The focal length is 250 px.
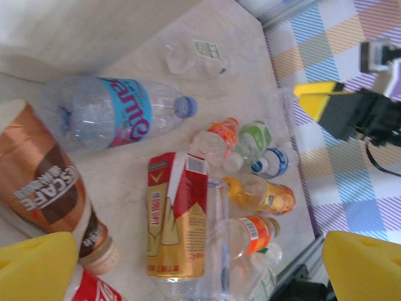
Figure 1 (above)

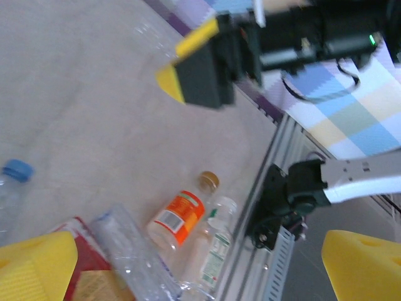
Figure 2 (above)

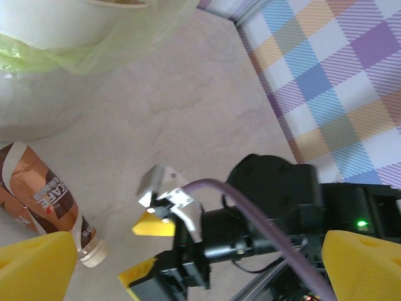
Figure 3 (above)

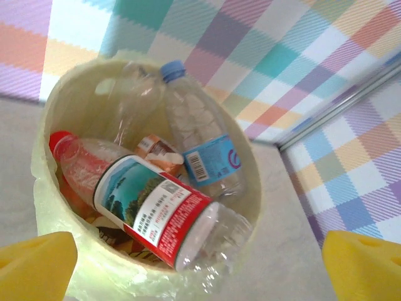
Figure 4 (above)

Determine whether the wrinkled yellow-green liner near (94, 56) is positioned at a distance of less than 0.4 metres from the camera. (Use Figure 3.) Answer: Yes
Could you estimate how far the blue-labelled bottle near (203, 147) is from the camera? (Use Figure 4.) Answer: 0.304 metres
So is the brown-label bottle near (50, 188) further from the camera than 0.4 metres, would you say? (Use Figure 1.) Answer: No
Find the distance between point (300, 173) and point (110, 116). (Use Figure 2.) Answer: 0.359 metres
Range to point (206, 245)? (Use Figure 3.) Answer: 0.253 metres
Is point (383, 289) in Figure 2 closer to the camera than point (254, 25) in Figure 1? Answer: Yes
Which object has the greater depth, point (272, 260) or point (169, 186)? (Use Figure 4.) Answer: Point (272, 260)
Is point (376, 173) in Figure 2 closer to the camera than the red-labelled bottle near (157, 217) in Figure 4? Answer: No
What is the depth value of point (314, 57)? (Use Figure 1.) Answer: 0.783 metres
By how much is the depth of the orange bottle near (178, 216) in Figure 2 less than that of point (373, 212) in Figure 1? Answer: 0.324 metres
